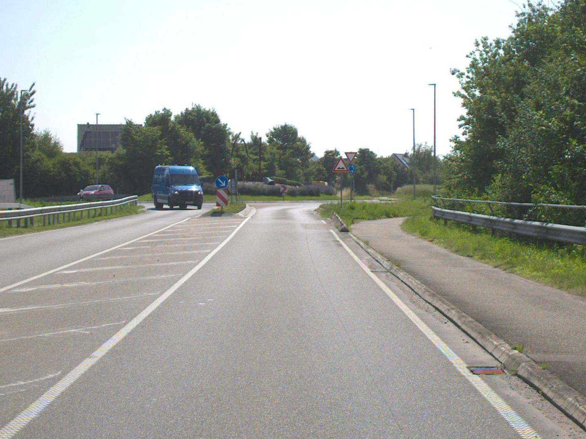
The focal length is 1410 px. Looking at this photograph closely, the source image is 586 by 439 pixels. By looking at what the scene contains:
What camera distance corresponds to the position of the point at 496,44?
172ft

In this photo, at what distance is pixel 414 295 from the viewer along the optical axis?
790 inches

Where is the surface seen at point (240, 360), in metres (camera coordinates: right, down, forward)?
(-0.46, 1.24, 12.47)

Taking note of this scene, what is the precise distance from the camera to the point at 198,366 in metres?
12.1

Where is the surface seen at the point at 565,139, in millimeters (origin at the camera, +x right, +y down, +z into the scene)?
(6100, -1771, 31527)

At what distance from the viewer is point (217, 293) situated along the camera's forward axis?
2022 centimetres

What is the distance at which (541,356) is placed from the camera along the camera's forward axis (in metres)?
12.2

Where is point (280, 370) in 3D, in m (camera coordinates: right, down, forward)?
(-0.10, 1.26, 11.90)

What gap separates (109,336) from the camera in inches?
568

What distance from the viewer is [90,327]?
15.2m

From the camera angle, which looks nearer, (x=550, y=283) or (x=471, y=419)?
(x=471, y=419)

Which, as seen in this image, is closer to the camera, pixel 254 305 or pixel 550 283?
pixel 254 305

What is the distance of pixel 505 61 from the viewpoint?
5103 centimetres

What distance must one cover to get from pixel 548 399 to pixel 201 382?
2.70 m

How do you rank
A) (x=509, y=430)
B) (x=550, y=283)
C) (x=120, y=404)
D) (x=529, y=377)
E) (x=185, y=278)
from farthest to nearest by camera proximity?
1. (x=185, y=278)
2. (x=550, y=283)
3. (x=529, y=377)
4. (x=120, y=404)
5. (x=509, y=430)

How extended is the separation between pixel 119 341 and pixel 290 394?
3.80 m

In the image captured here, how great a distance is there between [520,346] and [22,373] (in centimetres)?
444

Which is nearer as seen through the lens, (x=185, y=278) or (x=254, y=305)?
(x=254, y=305)

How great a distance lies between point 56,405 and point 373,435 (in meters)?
2.38

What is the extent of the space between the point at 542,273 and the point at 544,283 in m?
1.39

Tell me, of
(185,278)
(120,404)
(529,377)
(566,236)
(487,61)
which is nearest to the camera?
(120,404)

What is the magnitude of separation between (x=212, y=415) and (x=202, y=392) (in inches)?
36.6

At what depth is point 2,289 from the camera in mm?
20219
